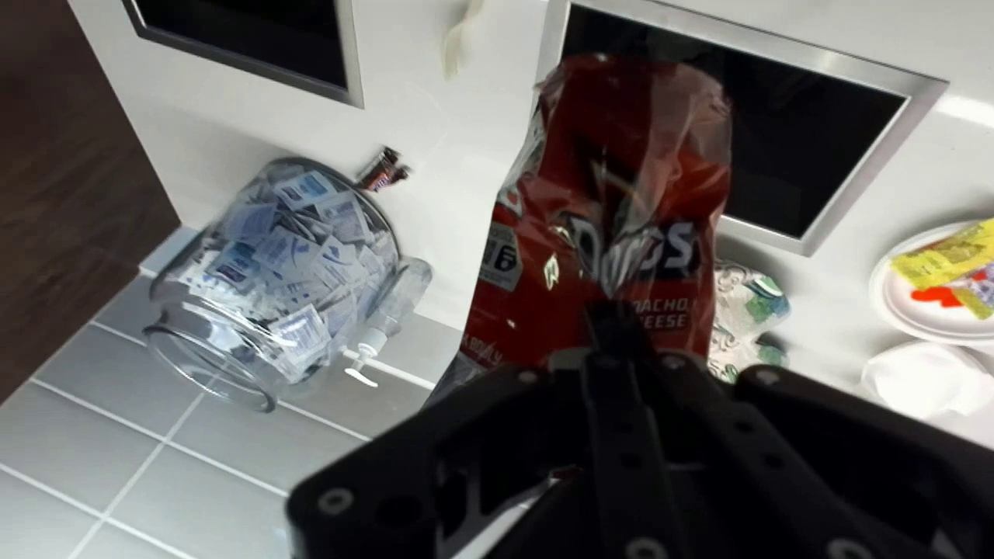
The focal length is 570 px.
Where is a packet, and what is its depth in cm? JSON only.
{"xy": [609, 206], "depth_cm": 15.3}
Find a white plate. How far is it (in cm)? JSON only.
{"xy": [940, 324], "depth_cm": 51.2}
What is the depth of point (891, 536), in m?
0.075
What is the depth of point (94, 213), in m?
0.801
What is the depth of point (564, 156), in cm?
15.6
